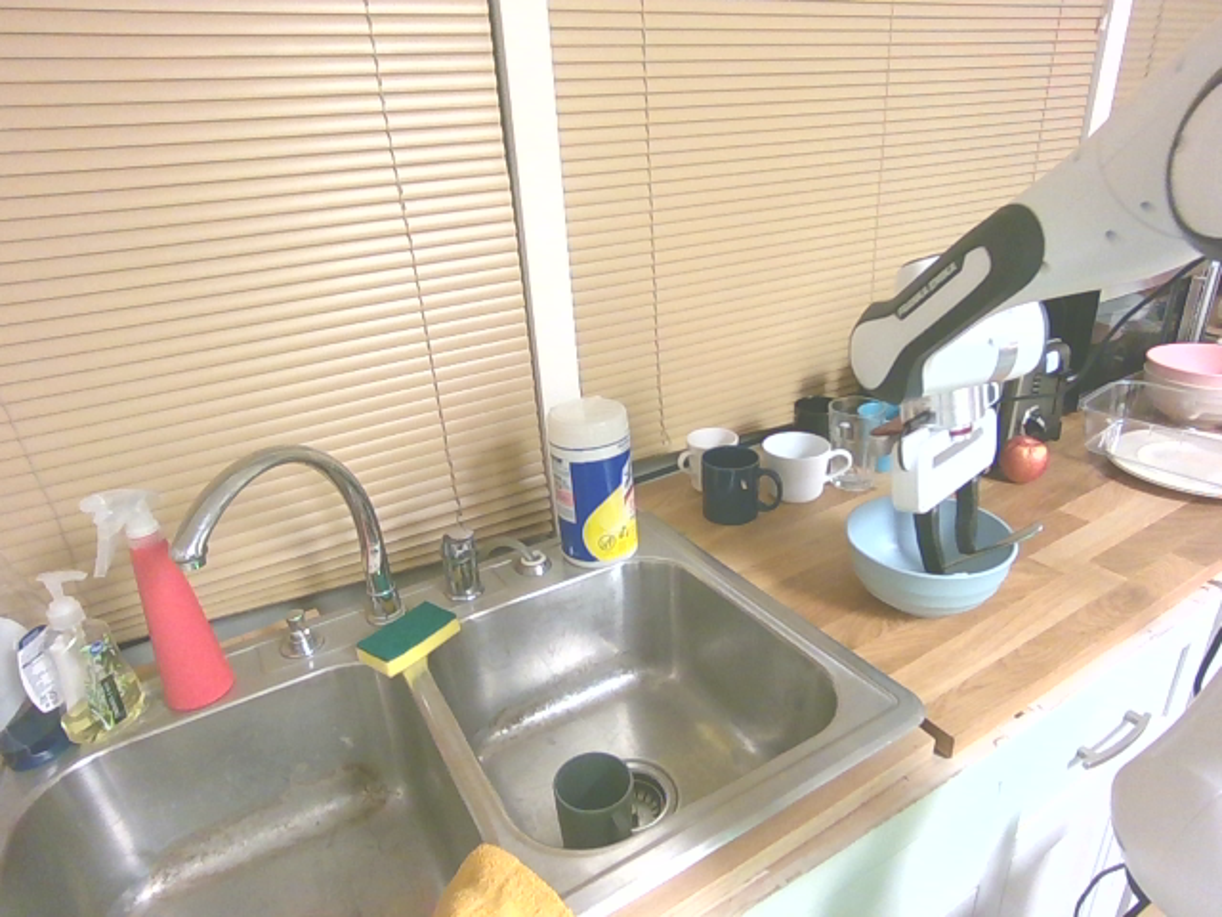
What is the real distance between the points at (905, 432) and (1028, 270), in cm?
26.8
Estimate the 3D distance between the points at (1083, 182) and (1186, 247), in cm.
7.4
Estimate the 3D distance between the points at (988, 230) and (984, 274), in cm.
3.1
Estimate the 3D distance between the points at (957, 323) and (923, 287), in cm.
4.6
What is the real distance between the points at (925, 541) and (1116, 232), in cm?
41.9
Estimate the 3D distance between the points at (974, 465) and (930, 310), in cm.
30.8
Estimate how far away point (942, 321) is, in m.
0.616
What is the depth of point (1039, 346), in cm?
69.6
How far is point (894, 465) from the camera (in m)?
0.795
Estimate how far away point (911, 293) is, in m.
0.646
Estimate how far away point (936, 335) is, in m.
0.628
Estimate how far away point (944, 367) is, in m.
0.689
